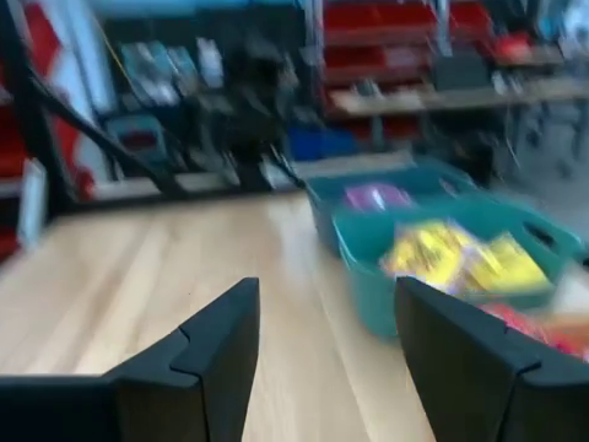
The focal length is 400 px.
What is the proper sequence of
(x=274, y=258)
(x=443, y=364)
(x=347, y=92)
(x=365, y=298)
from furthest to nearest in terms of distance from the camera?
(x=347, y=92) → (x=274, y=258) → (x=365, y=298) → (x=443, y=364)

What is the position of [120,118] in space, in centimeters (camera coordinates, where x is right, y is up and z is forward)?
(-114.8, 67.7, 260.5)

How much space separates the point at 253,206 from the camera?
0.706 m

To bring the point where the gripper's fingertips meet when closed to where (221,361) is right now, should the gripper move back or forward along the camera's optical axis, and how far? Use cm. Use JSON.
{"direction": "back", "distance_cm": 4.1}

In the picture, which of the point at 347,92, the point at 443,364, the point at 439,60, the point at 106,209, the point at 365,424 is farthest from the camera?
the point at 347,92

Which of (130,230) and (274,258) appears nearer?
(274,258)

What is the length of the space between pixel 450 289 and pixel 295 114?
1.119ft

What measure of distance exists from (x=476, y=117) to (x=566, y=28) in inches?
45.55

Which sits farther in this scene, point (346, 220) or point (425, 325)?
point (346, 220)

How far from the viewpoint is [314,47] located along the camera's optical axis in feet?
11.169

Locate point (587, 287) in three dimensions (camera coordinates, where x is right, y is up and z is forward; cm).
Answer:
(30.4, -7.0, 41.3)

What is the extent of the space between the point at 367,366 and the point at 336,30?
3.562 metres

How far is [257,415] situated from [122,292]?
251 millimetres

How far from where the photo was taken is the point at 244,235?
0.594 metres

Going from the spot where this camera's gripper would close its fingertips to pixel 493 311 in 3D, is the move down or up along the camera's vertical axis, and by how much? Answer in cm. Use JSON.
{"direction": "down", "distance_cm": 4.8}

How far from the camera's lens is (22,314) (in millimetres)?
431

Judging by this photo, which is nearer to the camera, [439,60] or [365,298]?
[365,298]

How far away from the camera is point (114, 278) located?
49.8 centimetres

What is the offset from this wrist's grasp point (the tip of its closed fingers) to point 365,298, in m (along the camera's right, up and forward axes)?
(0.053, -0.050, 0.242)

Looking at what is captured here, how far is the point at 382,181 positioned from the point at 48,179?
0.586 metres

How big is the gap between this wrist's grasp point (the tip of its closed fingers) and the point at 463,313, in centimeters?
3.7

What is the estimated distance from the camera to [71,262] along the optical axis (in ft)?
1.792

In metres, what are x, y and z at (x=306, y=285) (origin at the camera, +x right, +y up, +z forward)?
(0.013, -0.074, 0.455)

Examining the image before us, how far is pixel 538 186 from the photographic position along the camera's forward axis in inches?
131.01

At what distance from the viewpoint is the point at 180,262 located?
1.726ft

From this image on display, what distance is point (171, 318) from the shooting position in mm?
410

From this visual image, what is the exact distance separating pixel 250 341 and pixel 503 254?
14.04 inches
